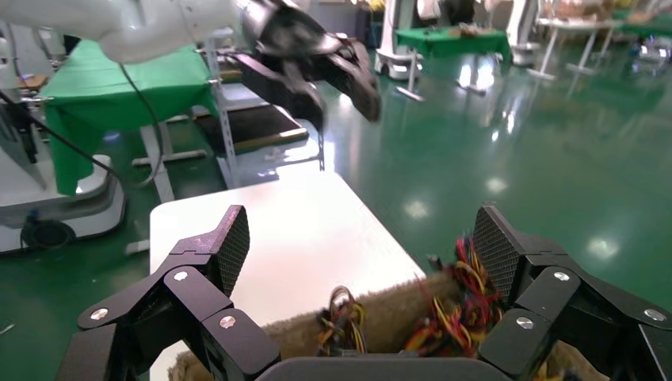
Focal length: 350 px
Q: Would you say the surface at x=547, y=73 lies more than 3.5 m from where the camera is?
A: yes
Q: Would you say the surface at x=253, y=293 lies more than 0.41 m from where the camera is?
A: yes
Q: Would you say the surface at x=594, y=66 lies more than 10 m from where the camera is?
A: no
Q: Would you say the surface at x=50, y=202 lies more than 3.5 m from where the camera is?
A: no
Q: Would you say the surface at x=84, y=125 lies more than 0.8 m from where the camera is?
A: yes
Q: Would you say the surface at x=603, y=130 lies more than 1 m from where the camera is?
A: yes
